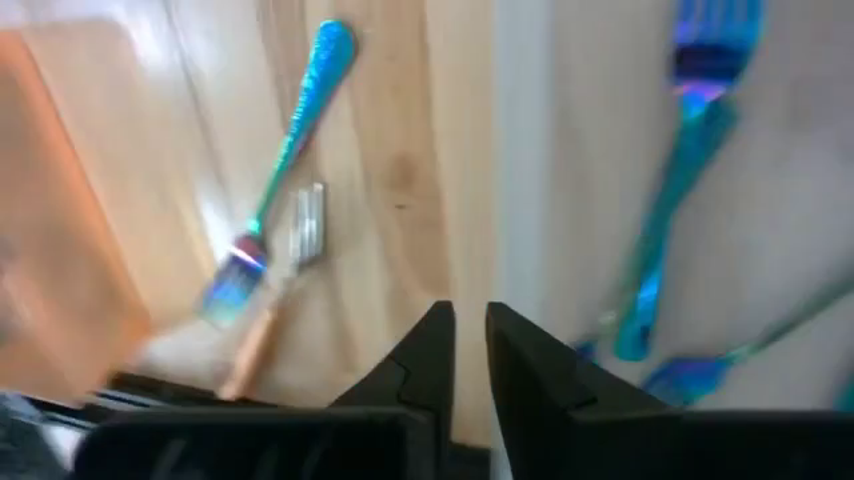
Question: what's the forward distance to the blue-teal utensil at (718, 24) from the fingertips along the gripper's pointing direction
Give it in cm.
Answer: Approx. 7.4 cm.

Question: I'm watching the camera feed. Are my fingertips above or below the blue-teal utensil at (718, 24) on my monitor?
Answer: Below.

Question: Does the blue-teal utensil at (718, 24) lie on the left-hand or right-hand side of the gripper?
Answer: Right.

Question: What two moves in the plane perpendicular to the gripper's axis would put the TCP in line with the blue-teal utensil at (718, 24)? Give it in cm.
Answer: 9.2 cm right / 7.7 cm up.

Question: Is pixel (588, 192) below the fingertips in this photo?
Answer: No.

